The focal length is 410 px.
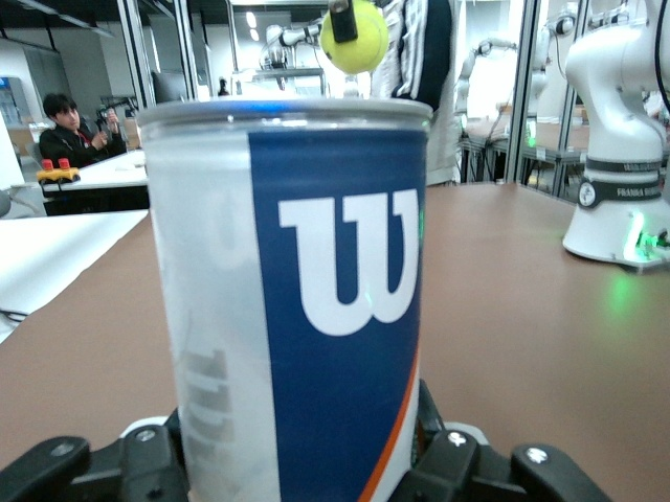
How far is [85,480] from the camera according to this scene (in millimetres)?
100

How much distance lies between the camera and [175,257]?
92 millimetres

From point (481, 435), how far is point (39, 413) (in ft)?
1.518

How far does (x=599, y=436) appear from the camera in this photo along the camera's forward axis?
0.372 m

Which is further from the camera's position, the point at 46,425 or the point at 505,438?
the point at 46,425

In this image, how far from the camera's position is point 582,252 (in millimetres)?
740

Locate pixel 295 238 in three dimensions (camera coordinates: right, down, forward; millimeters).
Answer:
(-9, -3, 83)

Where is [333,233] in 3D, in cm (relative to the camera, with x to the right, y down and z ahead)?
(-0.1, -0.4, 8.4)

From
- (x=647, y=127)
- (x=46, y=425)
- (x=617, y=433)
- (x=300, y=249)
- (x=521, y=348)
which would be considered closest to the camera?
(x=300, y=249)

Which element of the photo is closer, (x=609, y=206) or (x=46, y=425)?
(x=46, y=425)

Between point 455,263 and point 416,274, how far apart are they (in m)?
0.693

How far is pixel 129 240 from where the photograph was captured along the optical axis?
0.986 meters

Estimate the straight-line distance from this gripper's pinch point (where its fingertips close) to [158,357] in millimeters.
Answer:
428

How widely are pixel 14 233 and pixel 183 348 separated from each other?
1337mm

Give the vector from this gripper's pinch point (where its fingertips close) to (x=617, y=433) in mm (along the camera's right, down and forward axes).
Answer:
(270, 104, 211)

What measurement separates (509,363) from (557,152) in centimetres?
184.1

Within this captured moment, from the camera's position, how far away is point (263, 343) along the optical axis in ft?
0.288

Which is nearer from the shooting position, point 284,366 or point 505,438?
point 284,366

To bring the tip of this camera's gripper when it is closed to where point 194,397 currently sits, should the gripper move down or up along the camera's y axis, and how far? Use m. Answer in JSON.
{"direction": "up", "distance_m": 0.027}

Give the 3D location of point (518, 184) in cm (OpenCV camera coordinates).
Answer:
(60.0, -23.6, 134.4)

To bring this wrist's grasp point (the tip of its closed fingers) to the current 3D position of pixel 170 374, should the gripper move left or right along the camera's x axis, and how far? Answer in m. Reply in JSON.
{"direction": "left", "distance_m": 0.193}

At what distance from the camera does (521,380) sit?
449 mm

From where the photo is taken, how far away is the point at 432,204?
1.160 meters

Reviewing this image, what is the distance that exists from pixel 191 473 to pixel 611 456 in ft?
1.279

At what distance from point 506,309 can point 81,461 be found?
0.585 meters

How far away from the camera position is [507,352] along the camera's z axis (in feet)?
1.633

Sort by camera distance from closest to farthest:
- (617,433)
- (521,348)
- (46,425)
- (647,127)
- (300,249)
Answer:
1. (300,249)
2. (617,433)
3. (46,425)
4. (521,348)
5. (647,127)
